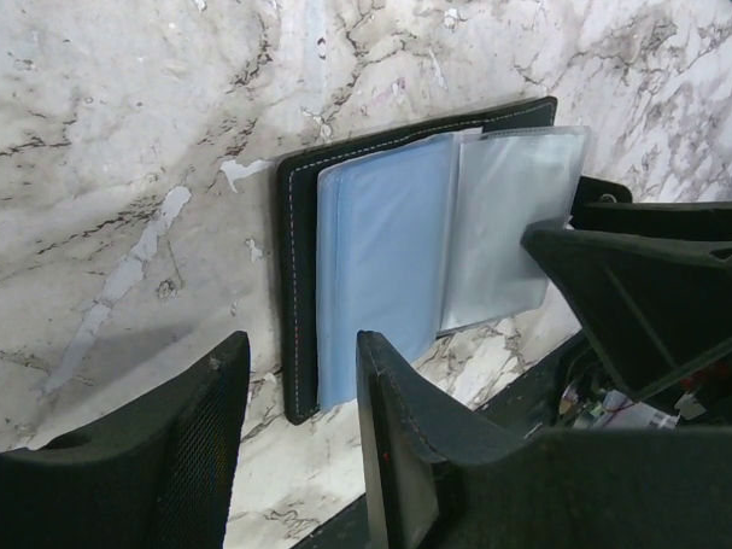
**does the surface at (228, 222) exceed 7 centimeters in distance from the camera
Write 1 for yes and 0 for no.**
1

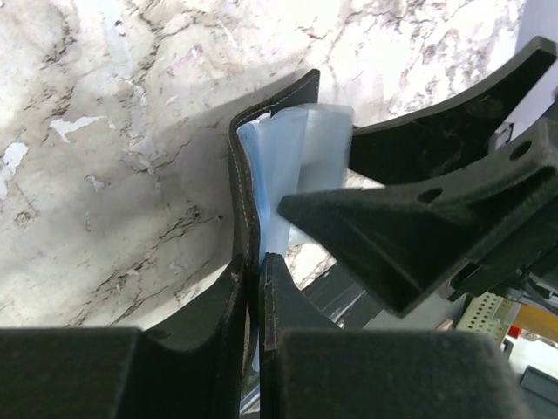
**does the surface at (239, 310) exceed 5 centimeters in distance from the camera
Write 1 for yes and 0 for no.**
1

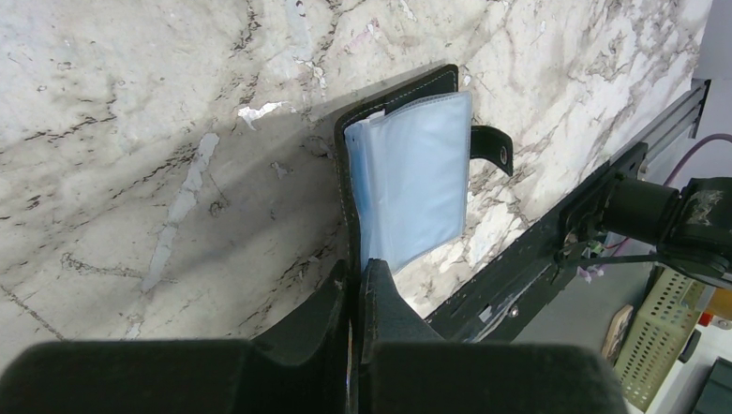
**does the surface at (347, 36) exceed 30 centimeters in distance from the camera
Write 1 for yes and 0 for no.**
0

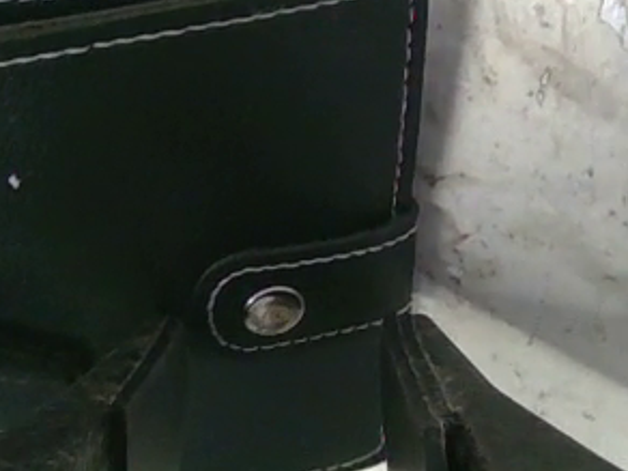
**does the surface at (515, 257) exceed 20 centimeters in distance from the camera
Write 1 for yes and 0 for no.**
0

